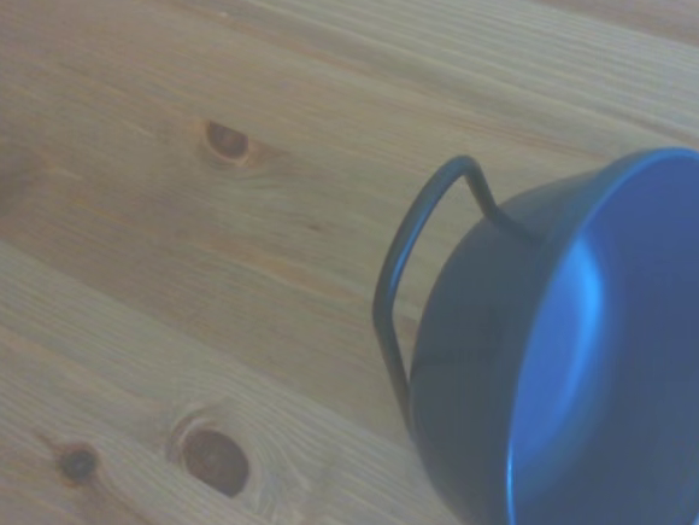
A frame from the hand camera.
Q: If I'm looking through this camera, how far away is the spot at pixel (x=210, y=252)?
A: 32 centimeters
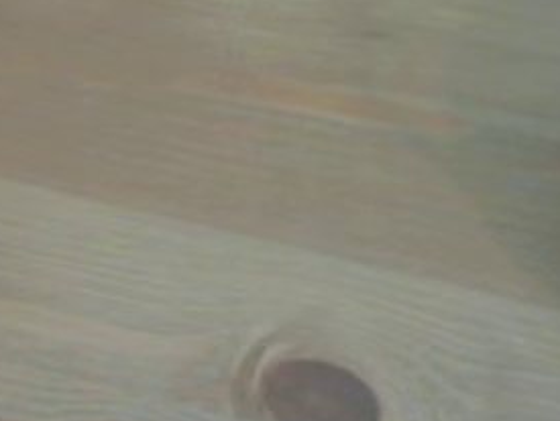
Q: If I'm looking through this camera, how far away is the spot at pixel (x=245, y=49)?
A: 35 centimeters
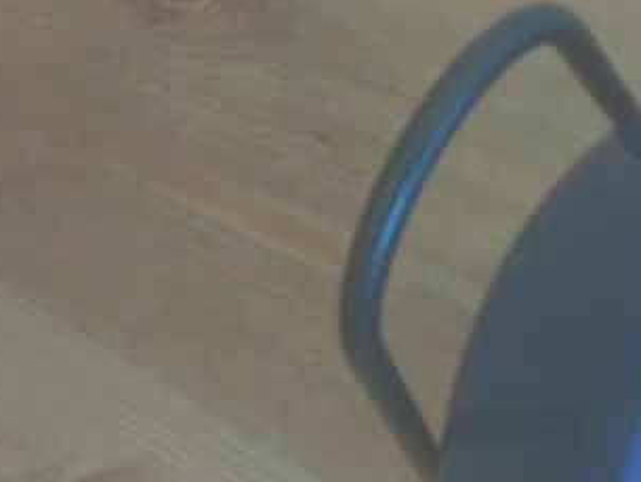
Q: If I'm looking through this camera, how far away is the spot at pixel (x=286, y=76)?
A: 30 centimeters
